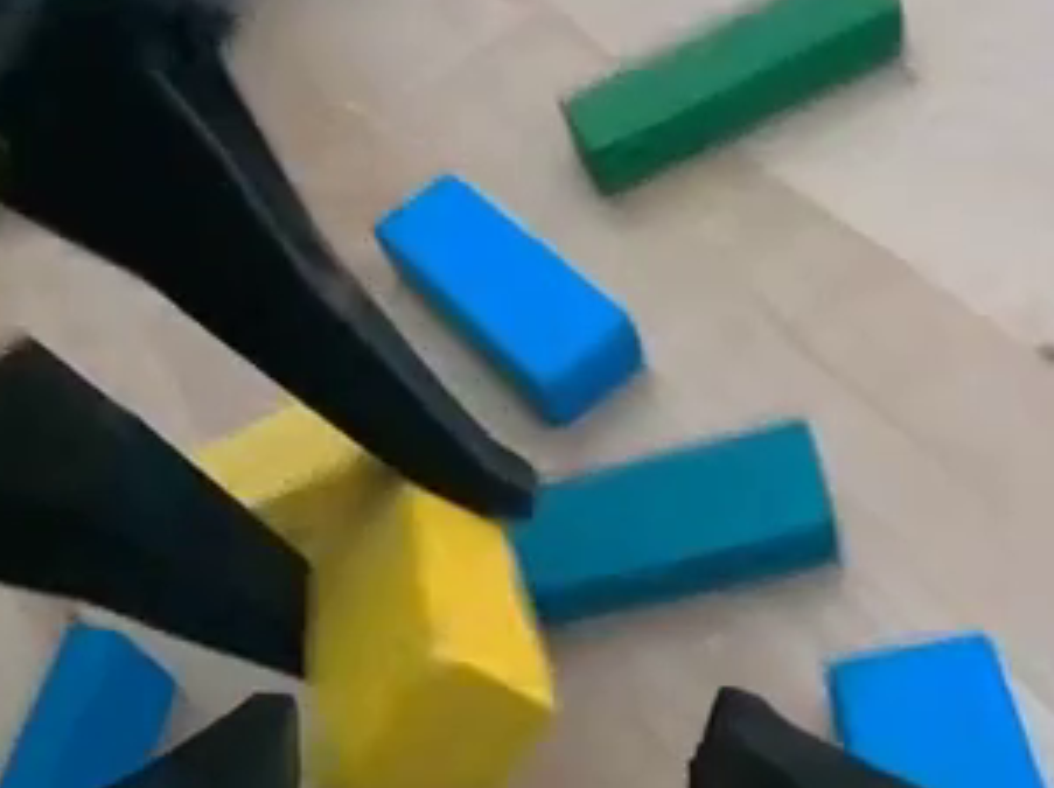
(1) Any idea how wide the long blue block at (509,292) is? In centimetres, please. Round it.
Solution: 3 centimetres
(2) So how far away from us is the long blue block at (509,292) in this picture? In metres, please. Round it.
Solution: 0.25 metres
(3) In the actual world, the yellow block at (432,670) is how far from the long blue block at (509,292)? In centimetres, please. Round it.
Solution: 15 centimetres
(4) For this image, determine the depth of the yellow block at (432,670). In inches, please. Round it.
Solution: 4 inches
